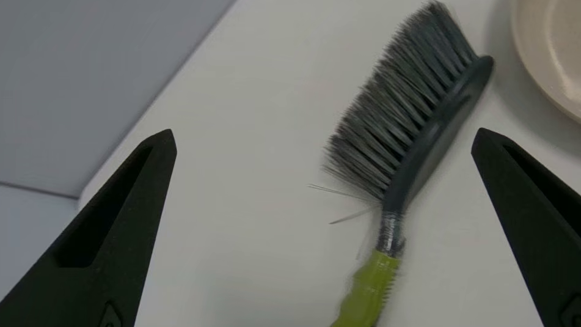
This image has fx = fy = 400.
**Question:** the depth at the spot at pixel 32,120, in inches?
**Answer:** 17.7 inches from the camera.

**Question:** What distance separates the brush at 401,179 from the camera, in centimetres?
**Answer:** About 27.8 centimetres from the camera.

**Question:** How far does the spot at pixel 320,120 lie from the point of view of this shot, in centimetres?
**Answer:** Roughly 37.4 centimetres.

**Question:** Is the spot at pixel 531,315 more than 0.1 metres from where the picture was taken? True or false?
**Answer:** true

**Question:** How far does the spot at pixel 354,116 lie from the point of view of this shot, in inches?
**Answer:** Depth: 11.9 inches.

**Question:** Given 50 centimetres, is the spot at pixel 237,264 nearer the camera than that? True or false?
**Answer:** true

